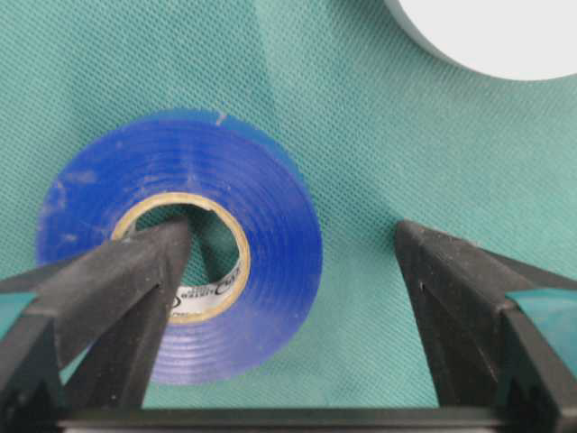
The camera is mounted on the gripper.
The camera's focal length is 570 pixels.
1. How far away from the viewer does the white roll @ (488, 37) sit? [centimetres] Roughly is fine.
13 cm
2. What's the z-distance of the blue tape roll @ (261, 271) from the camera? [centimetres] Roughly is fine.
15 cm
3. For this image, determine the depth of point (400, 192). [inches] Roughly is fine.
6 in
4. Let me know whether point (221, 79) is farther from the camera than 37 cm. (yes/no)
No
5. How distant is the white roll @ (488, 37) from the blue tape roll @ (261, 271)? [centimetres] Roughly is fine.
8 cm
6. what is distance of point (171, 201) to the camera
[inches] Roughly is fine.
6 in
